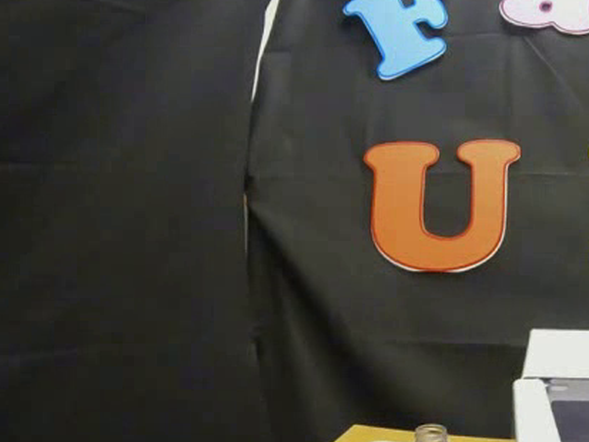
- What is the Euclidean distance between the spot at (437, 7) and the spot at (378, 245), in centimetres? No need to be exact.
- Approximately 65 cm.
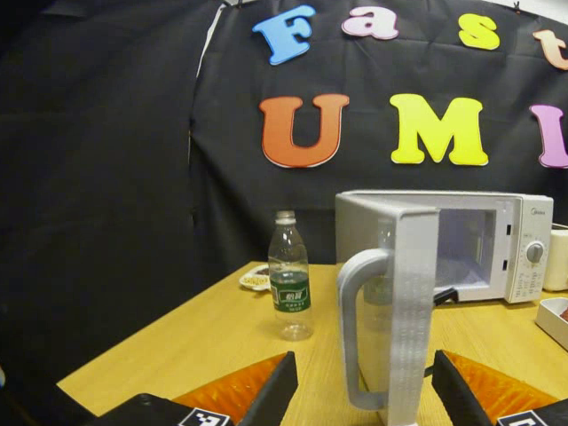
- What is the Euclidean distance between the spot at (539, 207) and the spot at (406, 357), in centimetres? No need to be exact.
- Approximately 43 cm.
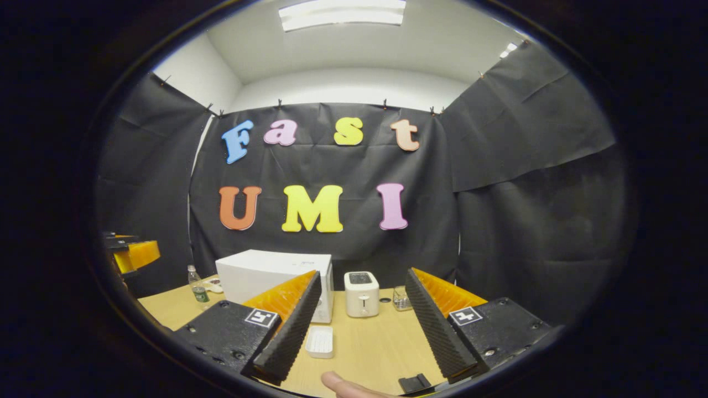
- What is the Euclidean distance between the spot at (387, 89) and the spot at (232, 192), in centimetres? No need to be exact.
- Approximately 176 cm.
